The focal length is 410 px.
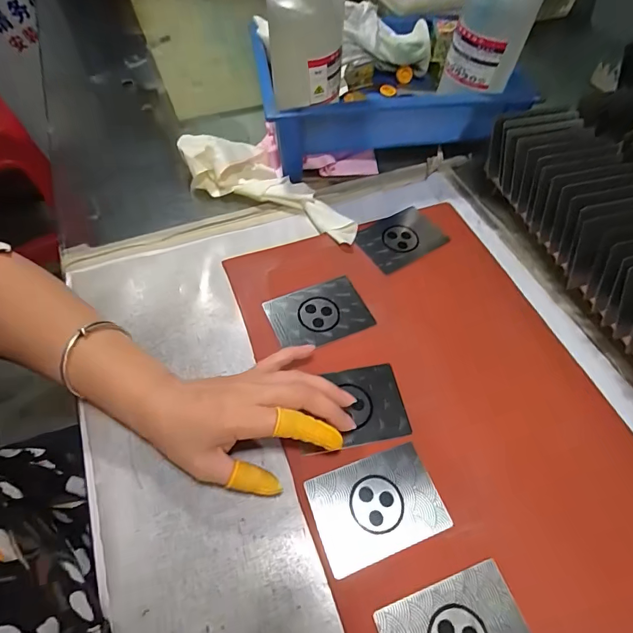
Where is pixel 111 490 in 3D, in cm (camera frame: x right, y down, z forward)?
(-14.8, 12.6, 29.8)

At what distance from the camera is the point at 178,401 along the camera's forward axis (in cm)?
27.9

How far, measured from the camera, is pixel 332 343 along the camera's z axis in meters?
0.359

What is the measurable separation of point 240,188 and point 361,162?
0.157 m

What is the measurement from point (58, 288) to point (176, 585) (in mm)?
234

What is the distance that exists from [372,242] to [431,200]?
11.9 cm

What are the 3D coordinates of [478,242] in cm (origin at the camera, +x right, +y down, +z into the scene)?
(16.5, -7.5, 42.1)

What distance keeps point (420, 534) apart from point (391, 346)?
0.145 meters

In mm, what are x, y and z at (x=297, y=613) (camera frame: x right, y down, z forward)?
(-12, 187, 260)

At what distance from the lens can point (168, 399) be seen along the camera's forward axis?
0.925 ft

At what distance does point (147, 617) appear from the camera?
0.840ft

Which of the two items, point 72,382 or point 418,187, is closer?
point 72,382

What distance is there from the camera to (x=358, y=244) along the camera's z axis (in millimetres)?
413

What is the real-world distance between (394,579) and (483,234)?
1.127 ft

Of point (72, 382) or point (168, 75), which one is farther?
point (168, 75)

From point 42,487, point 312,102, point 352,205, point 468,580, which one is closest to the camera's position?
point 468,580

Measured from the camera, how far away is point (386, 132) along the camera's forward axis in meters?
0.471

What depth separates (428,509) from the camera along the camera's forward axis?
0.286 m

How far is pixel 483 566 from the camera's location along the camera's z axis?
27.2 cm

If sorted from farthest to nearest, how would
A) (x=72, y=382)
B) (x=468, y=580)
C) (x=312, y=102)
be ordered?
(x=312, y=102), (x=72, y=382), (x=468, y=580)

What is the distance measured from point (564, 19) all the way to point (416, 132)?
1.857 feet

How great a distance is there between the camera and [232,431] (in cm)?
26.9

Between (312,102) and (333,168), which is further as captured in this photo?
(333,168)
